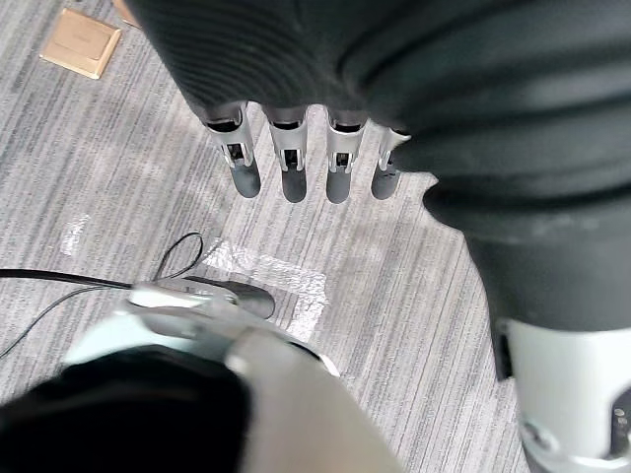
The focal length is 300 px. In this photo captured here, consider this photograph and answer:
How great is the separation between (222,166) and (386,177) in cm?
48.8

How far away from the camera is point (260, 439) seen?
102 millimetres

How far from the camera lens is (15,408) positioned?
10.9 cm

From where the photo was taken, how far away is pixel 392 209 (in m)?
0.616

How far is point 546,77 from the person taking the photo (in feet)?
0.136

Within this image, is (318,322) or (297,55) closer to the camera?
(297,55)

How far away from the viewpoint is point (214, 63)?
72mm

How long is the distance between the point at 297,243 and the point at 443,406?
46.0 cm

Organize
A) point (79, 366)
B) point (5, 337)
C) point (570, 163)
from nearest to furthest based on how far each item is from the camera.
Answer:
1. point (570, 163)
2. point (79, 366)
3. point (5, 337)

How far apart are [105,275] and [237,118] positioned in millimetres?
548

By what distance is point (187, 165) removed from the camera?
55.4 cm

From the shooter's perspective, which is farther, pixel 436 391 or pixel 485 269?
pixel 436 391

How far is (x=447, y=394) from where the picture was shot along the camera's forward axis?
0.631m

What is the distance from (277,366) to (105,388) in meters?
0.069

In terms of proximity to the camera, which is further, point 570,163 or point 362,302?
point 362,302

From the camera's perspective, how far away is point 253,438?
10.2cm

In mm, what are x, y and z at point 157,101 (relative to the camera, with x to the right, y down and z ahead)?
(-305, -267, 547)

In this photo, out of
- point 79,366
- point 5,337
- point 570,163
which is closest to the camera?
point 570,163

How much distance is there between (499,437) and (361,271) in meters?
0.484

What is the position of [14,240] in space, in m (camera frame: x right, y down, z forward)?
(-0.533, -0.010, 0.509)

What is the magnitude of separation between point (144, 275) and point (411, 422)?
1.958ft

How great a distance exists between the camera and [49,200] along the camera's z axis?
0.520 m

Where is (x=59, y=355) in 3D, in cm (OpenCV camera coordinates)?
(-46.9, 19.3, 52.8)
